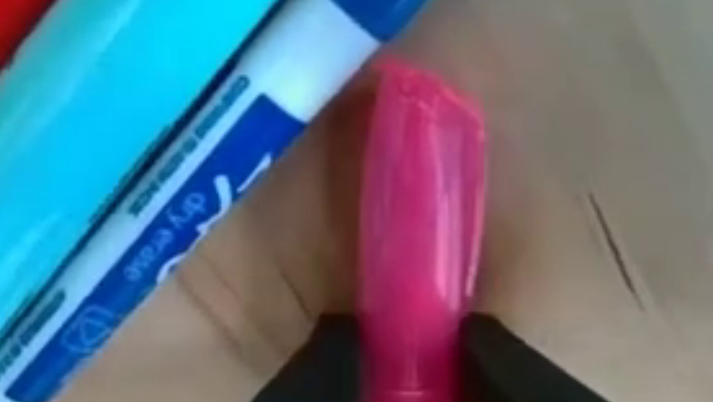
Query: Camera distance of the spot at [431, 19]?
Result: 3.3 in
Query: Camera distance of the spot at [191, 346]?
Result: 3.8 in
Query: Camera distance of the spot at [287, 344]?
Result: 3.8 in
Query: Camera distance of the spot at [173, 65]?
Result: 3.0 in
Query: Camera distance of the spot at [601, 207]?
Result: 3.6 in
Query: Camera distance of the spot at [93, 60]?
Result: 2.9 in
